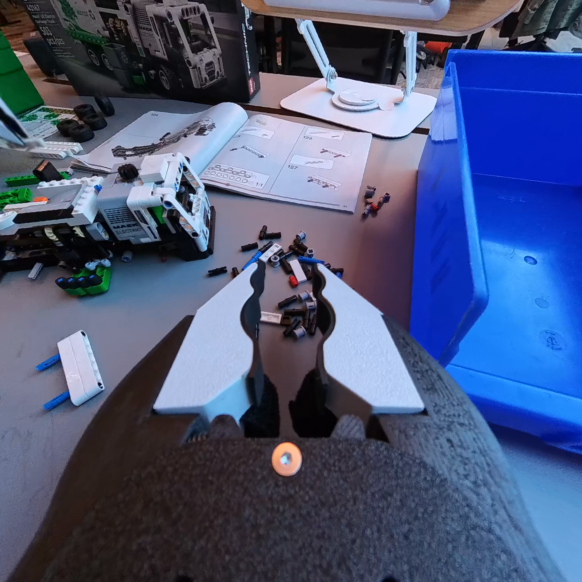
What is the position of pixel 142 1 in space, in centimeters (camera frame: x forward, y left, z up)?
(35.2, 21.4, 41.7)

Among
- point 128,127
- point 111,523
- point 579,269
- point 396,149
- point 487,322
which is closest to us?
point 111,523

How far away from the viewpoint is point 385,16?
0.250 m

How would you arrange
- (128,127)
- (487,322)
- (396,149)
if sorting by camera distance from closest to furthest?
1. (487,322)
2. (396,149)
3. (128,127)

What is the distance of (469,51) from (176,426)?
347 millimetres

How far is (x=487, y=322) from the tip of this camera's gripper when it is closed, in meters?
0.156

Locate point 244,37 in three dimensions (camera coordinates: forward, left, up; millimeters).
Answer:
(373, 71, 387)

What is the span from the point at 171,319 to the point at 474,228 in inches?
7.87

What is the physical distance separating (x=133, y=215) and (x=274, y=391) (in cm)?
16.8

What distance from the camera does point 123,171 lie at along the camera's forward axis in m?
0.187

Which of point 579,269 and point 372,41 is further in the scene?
point 372,41

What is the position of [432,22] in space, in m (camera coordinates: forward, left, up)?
(0.239, -0.139, 0.263)

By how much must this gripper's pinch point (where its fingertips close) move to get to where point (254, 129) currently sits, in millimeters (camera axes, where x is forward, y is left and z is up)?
(195, 51, 214)

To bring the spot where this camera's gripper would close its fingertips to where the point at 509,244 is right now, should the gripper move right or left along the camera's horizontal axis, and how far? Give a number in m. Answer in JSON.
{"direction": "right", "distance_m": 0.202}

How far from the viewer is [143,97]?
1.503 feet

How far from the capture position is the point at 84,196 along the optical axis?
0.606ft

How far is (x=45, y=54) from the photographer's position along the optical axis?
522 millimetres

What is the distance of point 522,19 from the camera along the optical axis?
7.007 ft

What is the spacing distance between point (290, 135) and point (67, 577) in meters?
0.407

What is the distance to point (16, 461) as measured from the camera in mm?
144

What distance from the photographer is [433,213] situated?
16.7cm

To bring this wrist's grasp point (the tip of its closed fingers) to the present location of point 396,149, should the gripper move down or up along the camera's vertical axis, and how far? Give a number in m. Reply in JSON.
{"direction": "up", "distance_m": 0.175}

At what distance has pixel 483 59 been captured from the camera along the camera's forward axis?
21.8 centimetres

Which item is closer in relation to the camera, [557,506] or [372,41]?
[557,506]

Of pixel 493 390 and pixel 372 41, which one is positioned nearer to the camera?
pixel 493 390

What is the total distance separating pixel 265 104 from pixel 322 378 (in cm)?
50.0

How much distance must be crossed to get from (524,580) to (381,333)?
0.057 metres
